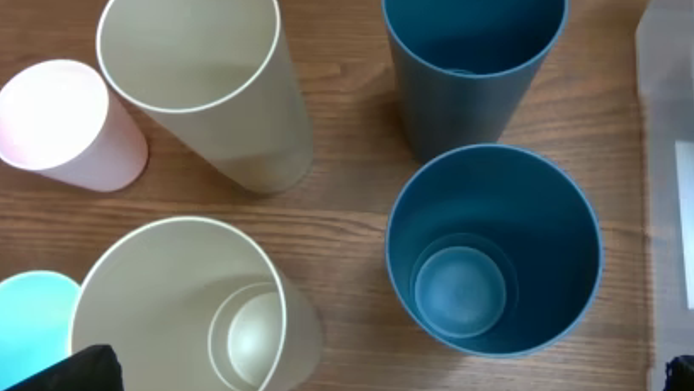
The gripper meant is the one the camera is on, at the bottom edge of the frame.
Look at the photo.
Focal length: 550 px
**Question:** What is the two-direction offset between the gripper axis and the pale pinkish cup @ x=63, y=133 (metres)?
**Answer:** Left: 0.223 m / down: 0.061 m

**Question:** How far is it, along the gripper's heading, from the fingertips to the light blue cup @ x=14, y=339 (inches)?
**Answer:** 7.4 in

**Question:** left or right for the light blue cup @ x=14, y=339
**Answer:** Left

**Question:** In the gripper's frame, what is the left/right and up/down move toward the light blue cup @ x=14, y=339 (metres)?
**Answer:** Left: 0.236 m / down: 0.164 m

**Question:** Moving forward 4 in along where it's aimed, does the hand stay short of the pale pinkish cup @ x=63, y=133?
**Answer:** Yes

